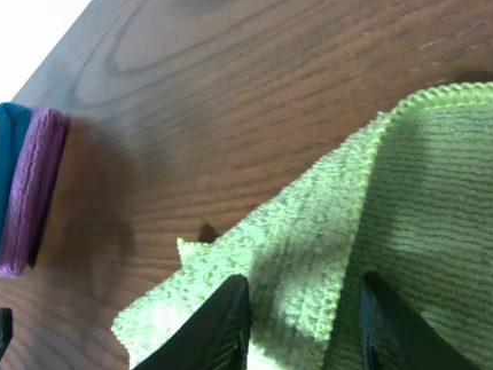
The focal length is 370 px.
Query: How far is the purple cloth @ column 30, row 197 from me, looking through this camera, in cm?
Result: It's about 30.8 cm away.
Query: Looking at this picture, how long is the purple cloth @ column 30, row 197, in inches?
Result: 5.6 in, roughly.
